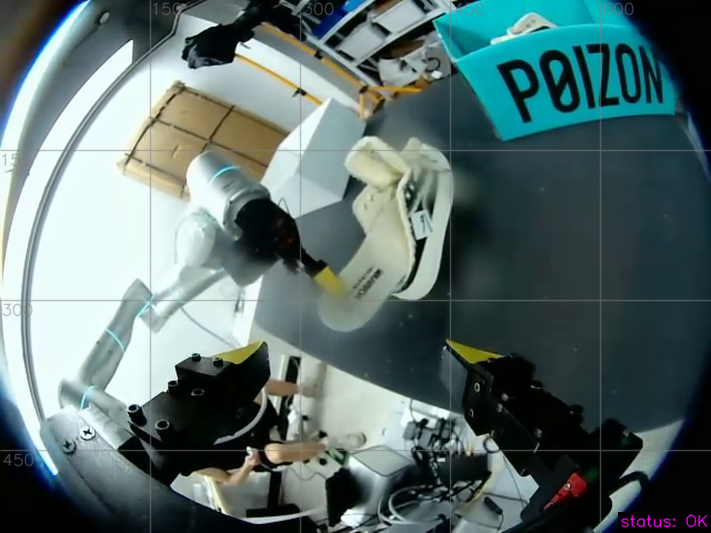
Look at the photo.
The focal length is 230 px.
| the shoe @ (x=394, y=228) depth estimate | 314 mm |
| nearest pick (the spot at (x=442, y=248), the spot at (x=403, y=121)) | the spot at (x=442, y=248) |
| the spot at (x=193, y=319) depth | 1274 mm |
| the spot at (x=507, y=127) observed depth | 247 mm |
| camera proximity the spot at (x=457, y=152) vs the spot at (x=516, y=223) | the spot at (x=516, y=223) |
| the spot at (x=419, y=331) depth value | 301 mm |
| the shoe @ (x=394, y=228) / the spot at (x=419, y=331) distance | 144 mm |
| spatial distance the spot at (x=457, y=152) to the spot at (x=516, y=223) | 177 mm |
